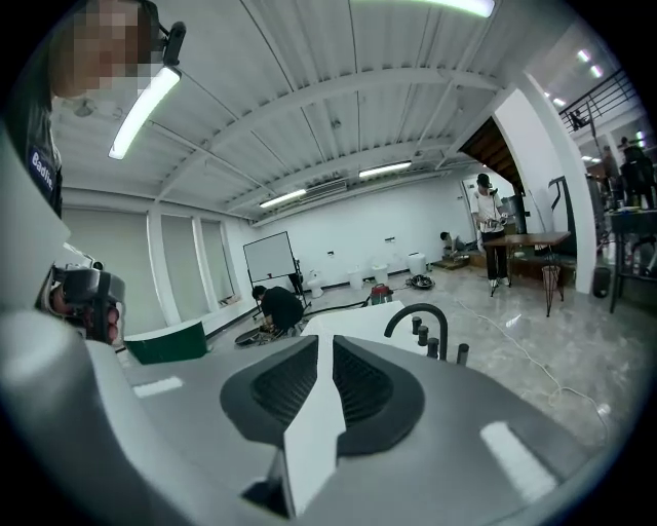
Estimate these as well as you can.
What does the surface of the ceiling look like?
The ceiling is pale and ribbed, with long parallel lines running along its panels.

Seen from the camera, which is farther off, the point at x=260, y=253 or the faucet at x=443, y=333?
the point at x=260, y=253

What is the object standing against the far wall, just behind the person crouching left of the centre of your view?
It is a whiteboard on a stand.

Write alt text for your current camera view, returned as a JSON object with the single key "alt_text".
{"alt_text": "Fisheye view from a gripper camera in a bright white room, with several people working in the background and long lights on the ceiling."}

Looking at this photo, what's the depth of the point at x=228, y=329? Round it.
approx. 3.0 meters

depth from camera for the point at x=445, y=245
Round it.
approx. 4.1 meters

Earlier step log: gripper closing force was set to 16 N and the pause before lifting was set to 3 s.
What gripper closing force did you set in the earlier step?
The gripper closing force was set to 16 N.

